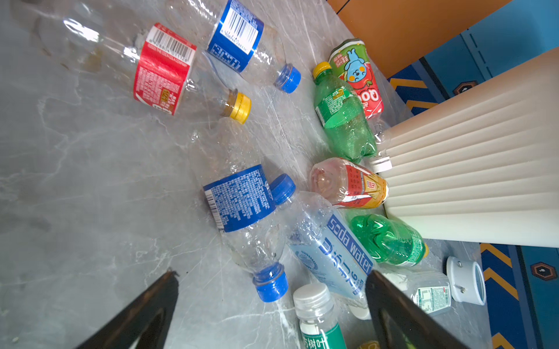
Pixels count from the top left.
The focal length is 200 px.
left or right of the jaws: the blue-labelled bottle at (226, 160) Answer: left
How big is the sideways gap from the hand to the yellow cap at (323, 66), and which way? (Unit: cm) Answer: 8.5 to the right
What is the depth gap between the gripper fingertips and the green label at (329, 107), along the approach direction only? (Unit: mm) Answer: 234
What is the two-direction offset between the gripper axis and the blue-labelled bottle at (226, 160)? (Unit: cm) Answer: 3.6 to the left and 2.4 up
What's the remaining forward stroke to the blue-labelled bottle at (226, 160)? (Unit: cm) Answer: 8.4
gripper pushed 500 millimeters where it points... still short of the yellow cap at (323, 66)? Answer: Nope.
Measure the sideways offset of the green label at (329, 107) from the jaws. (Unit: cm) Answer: 8.6 to the right
